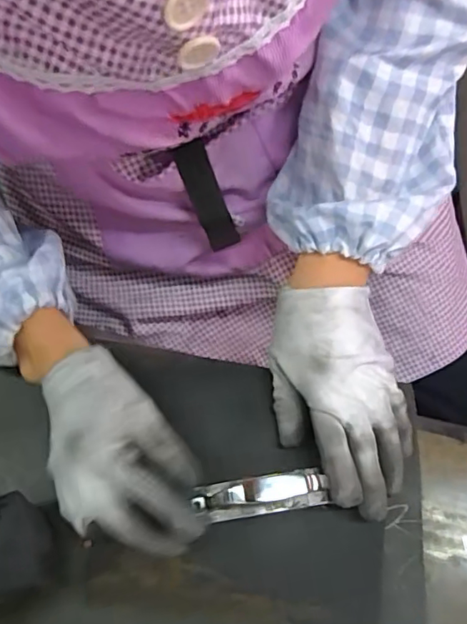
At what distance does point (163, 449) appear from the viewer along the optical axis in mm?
346

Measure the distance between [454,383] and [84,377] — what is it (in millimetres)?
422

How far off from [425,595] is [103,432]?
0.247 m

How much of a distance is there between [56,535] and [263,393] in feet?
0.604

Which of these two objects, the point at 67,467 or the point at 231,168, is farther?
the point at 231,168

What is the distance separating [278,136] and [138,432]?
242mm

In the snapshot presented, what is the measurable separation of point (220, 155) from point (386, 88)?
4.66 inches

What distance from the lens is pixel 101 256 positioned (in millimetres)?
510

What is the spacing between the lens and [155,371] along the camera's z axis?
41.7 cm

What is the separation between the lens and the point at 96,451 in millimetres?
336

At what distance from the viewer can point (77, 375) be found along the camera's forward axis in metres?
0.363

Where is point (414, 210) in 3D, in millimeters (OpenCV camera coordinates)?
(118, -64, 372)

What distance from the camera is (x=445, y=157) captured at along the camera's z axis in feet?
1.345

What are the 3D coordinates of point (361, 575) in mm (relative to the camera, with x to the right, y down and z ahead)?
(89, 183, 356)

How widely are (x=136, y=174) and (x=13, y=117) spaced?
0.133m

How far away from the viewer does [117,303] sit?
0.524m

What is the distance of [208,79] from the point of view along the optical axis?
0.292m

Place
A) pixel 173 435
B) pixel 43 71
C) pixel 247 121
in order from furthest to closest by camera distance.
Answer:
pixel 247 121 > pixel 173 435 > pixel 43 71

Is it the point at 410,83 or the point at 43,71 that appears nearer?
the point at 43,71

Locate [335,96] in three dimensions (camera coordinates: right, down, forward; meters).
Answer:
(0.064, -0.133, 0.370)

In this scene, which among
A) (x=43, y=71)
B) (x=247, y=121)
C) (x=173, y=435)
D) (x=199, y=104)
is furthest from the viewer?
(x=247, y=121)

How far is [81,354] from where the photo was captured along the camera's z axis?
1.227 feet

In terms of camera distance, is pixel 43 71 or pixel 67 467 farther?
pixel 67 467
